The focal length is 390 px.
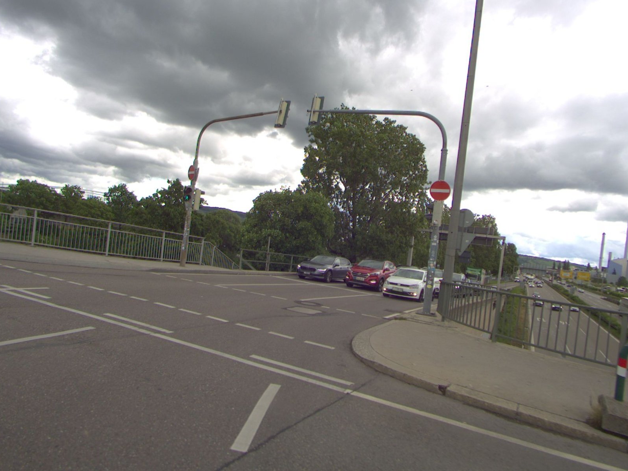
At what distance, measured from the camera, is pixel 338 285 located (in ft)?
66.8

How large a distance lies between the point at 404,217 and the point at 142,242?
31.1 m

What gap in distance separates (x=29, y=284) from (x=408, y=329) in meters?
8.29

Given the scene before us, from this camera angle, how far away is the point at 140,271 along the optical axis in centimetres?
1348

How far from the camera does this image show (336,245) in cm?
4557

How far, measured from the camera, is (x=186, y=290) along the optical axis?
34.1ft

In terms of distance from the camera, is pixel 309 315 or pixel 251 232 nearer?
pixel 309 315

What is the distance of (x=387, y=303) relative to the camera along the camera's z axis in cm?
1393

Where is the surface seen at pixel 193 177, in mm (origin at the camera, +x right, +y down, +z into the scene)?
(-4928, -2279, 15859)

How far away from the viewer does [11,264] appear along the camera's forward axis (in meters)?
10.9

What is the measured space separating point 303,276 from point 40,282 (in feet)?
44.2

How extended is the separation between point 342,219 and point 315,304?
3683 cm

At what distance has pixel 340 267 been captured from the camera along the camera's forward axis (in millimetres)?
22184

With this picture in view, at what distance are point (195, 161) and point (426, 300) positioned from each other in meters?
12.2

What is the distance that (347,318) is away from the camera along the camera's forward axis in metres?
9.39

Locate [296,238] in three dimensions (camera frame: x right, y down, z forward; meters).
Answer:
(-1.40, 0.19, 31.79)

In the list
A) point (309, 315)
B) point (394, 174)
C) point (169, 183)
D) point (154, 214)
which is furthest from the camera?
point (394, 174)

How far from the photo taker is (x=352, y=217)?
154 ft

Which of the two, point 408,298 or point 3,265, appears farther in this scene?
point 408,298

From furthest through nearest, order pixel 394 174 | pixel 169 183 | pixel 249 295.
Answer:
pixel 394 174 → pixel 169 183 → pixel 249 295

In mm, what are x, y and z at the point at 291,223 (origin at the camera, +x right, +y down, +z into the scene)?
(-1816, -933, 31222)

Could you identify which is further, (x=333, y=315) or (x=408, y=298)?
(x=408, y=298)

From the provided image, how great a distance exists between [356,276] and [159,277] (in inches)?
400
